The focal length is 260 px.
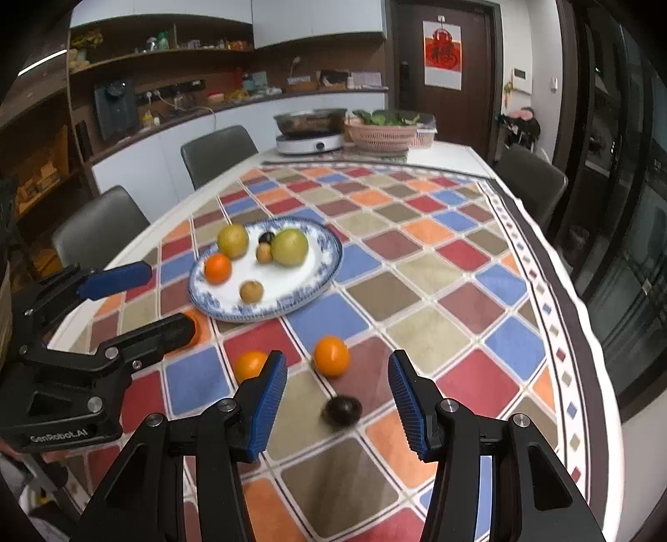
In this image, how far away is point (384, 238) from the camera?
14.89 inches

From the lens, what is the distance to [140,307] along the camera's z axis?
0.299 m

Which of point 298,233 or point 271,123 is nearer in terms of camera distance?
point 298,233

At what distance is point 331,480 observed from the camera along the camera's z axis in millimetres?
153

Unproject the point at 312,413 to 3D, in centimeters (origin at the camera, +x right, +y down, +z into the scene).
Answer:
(-2.0, 10.5, 19.6)

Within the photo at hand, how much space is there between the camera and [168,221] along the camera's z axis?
1.660ft

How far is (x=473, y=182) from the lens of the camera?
57.0 centimetres

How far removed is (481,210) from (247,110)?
5.474 feet

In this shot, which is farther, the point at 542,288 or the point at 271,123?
the point at 271,123

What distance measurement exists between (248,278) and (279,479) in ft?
0.802

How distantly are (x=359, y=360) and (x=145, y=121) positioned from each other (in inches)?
66.56

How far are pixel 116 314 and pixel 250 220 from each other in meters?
0.296

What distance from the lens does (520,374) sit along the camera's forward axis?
20.0 cm

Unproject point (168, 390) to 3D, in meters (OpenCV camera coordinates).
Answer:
(-0.174, 0.106, 0.208)

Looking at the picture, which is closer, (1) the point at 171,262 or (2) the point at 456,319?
(2) the point at 456,319

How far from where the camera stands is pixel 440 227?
0.400 meters

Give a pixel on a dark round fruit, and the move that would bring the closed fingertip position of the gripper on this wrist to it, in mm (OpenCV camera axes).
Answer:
[341, 411], offset (2, 57, 48)

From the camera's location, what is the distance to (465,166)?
68.8 centimetres
